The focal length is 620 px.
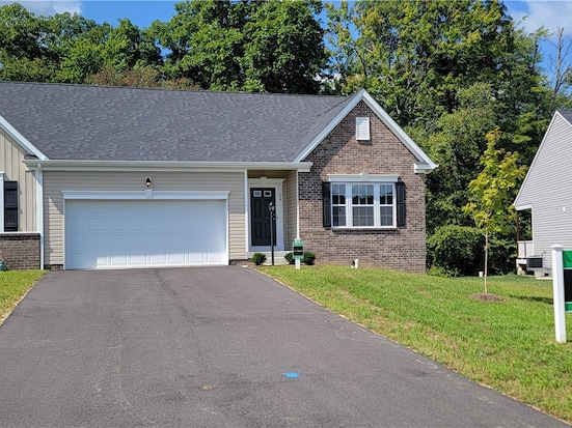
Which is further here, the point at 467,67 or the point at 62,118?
the point at 467,67

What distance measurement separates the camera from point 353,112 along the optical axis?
20486 mm

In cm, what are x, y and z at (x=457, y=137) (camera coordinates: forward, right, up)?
(3376, 926, 415)

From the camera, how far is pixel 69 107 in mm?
20946

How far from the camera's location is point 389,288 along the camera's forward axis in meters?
14.3

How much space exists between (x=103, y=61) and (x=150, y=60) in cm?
348

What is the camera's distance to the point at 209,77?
123 feet

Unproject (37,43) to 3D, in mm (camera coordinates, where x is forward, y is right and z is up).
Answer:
(42374, -16914, 11678)

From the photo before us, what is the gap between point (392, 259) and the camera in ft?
67.8

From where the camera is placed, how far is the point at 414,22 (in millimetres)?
36714

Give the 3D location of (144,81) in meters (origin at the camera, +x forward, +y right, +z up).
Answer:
(34.88, -7.91, 7.45)

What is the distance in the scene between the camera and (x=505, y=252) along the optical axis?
3456 centimetres

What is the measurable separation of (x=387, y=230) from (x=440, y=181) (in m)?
14.9

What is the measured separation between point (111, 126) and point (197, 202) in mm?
3937

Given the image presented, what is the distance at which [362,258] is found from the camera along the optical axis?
66.8 ft

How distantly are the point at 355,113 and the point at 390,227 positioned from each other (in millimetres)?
3950

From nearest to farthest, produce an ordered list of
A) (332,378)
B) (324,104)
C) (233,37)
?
(332,378), (324,104), (233,37)

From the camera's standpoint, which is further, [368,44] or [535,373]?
[368,44]

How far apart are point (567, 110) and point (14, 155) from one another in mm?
22409

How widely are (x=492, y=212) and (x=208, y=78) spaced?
26.4 metres

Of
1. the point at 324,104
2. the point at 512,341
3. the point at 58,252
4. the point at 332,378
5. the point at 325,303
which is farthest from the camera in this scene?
the point at 324,104

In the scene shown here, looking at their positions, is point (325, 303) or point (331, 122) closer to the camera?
point (325, 303)

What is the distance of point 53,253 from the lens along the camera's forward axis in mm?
17966
